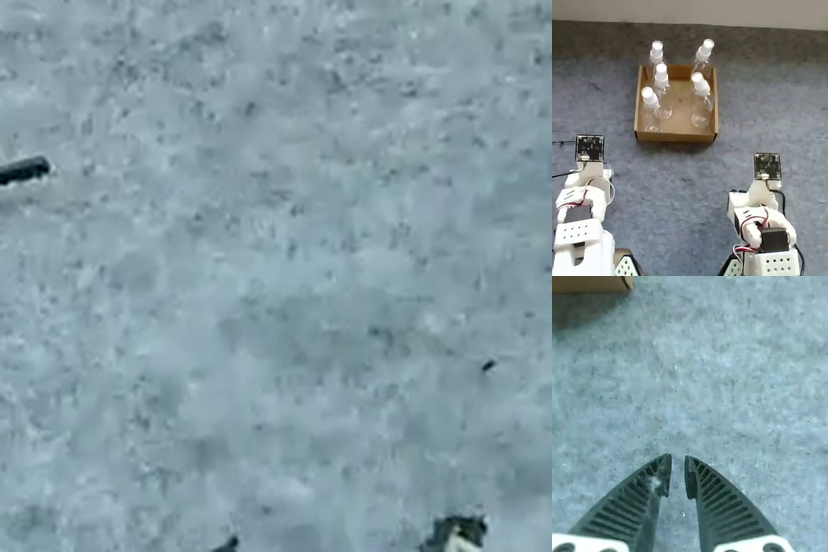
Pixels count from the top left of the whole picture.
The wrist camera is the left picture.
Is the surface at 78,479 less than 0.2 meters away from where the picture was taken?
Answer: Yep.
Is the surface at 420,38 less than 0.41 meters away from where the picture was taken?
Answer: Yep.
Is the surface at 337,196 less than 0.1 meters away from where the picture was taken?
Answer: Nope.
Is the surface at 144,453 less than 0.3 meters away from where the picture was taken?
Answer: Yep.
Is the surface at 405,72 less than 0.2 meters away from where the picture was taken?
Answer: Yep.
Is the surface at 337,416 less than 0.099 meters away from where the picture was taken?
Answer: Nope.
